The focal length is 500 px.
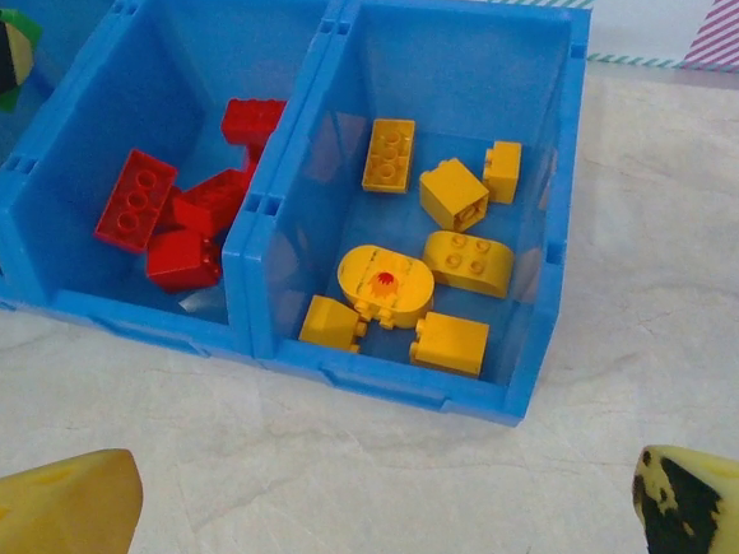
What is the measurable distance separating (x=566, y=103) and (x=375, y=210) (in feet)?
0.513

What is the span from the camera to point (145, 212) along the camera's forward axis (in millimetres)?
346

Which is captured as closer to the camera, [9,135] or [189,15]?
[189,15]

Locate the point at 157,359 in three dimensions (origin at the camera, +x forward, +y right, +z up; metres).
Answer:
(0.351, -0.149, -0.058)

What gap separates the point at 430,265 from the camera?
0.340m

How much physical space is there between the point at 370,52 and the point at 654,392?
0.954 ft

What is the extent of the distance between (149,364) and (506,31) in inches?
12.75

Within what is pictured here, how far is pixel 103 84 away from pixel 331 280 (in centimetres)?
19.7

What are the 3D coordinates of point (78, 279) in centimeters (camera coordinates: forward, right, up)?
(33.4, -19.3, -0.2)

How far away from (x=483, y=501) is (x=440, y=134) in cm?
27.0

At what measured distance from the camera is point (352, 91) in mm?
335

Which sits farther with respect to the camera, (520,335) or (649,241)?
(649,241)

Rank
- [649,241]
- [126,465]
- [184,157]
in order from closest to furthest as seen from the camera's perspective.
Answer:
[126,465] → [649,241] → [184,157]

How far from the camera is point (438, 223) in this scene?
0.366 meters

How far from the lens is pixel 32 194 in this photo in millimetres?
292

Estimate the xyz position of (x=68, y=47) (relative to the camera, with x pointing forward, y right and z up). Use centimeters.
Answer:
(43.7, -26.1, 19.8)

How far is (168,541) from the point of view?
11.72 inches

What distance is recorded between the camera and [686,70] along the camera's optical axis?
1.436ft

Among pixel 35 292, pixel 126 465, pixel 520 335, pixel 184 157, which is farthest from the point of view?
pixel 184 157

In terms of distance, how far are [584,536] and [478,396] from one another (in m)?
0.106

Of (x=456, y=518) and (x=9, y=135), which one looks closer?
(x=456, y=518)

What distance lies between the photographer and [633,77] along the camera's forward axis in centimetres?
43.8

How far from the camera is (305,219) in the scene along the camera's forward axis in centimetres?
29.6
